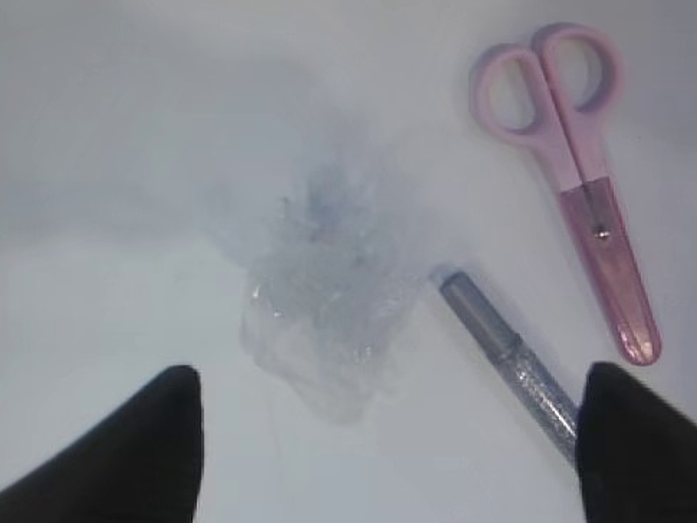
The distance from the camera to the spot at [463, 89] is 248 mm.
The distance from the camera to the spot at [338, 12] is 247 mm.
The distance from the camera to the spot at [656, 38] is 245 mm.
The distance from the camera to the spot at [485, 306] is 246 mm.
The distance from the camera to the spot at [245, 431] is 262 mm.
